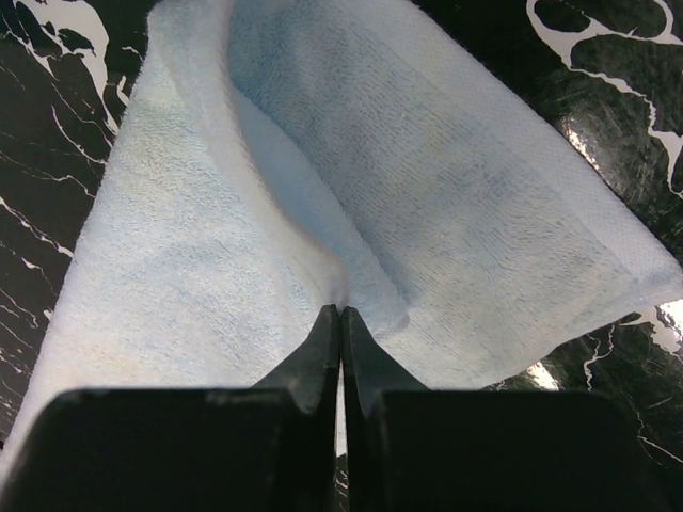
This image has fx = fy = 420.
* **the spot at pixel <386, 187>-to-spot at pixel <562, 369> depth gap:** 2.7 cm
* **far object the spot at pixel <346, 180> vs the spot at pixel <6, 239>:** the spot at pixel <6, 239>
* **the spot at pixel <64, 216> camera distance:** 21.7 cm
* **the spot at pixel <76, 174> depth estimate:** 19.7 cm
* **the spot at pixel <560, 18> distance to camera:** 10.9 cm
* **distance between the spot at pixel <386, 187> and the spot at pixel <346, 180>:** 1.5 cm
